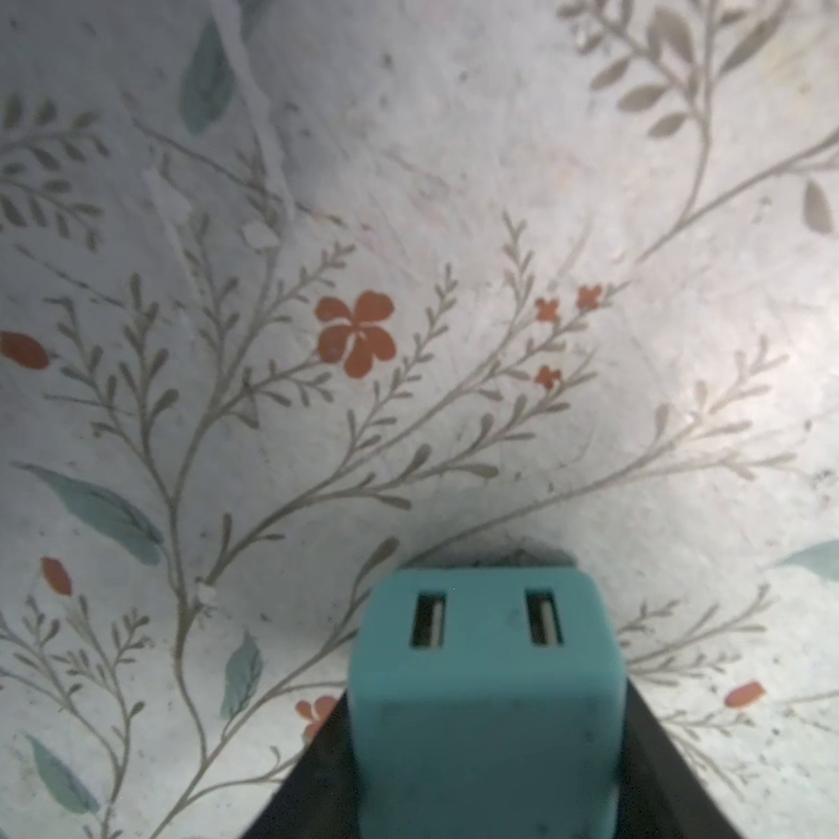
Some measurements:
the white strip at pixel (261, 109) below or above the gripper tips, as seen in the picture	above
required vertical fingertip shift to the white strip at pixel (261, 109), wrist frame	up by 9.5 cm
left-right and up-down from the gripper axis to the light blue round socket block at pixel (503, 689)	right by 0.3 cm, up by 2.5 cm
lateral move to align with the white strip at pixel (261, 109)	left by 3.1 cm
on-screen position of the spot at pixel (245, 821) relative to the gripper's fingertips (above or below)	below
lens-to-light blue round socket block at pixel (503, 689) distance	6.8 cm
